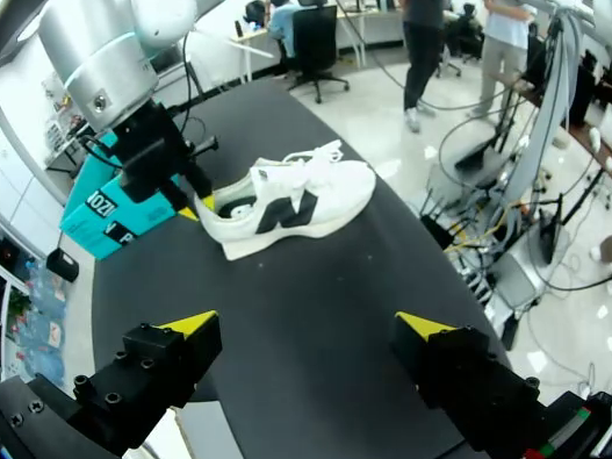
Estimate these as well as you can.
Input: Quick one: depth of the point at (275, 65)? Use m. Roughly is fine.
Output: 2.70 m.
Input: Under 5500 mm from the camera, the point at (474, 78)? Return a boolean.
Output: True
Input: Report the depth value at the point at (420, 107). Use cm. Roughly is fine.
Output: 187 cm.
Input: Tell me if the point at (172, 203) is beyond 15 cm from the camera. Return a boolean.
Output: True
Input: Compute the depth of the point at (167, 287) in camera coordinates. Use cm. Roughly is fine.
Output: 39 cm.
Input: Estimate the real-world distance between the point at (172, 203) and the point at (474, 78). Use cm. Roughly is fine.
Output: 362 cm.
